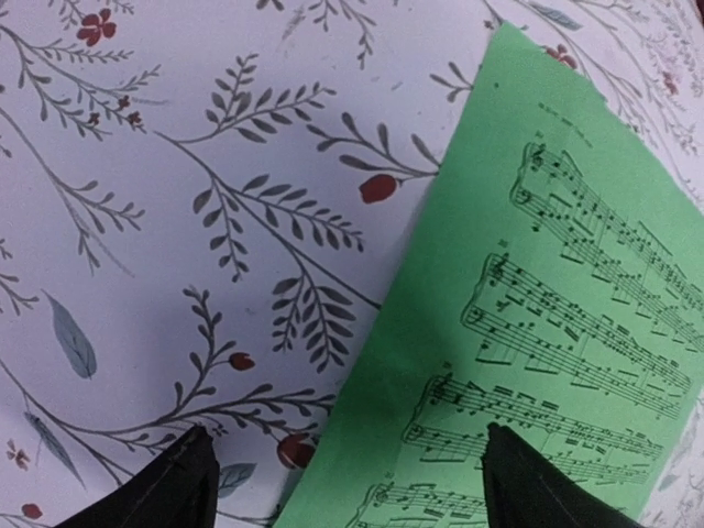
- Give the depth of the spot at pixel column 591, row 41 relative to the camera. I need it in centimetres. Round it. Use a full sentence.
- The spot at pixel column 591, row 41 is at a depth of 12 cm.
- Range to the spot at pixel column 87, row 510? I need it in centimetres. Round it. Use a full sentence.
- In this image, the depth of the spot at pixel column 87, row 510 is roughly 5 cm.
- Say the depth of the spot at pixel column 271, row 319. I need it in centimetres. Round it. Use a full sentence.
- Seen from the camera, the spot at pixel column 271, row 319 lies at a depth of 10 cm.
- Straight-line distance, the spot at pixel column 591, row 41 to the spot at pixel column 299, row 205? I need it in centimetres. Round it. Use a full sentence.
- A string stretched from the spot at pixel column 591, row 41 to the spot at pixel column 299, row 205 would measure 14 cm.
